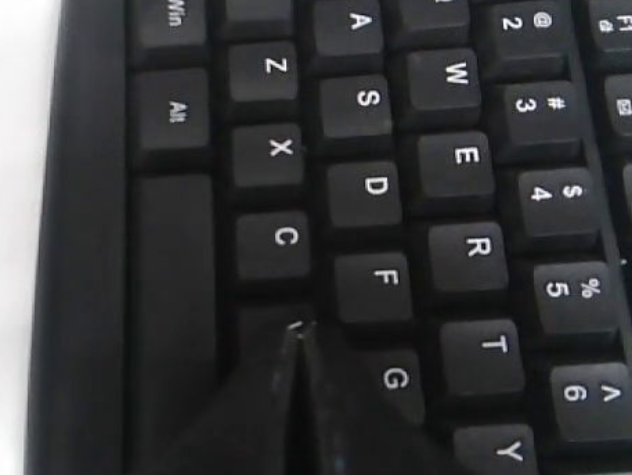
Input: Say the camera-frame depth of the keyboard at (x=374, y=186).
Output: The keyboard at (x=374, y=186) sits about 13.9 cm away.
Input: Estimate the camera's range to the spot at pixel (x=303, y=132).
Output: About 14.3 cm.
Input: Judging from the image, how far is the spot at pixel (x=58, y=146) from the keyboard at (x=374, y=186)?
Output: It's about 6.9 cm.
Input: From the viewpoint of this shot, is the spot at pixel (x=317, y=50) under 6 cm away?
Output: No
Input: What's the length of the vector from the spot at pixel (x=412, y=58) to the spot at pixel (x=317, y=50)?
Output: My estimate is 2.0 cm.
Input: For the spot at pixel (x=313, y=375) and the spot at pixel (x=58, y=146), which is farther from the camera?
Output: The spot at pixel (x=58, y=146).
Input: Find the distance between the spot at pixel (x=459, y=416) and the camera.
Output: It's roughly 12.9 cm from the lens.
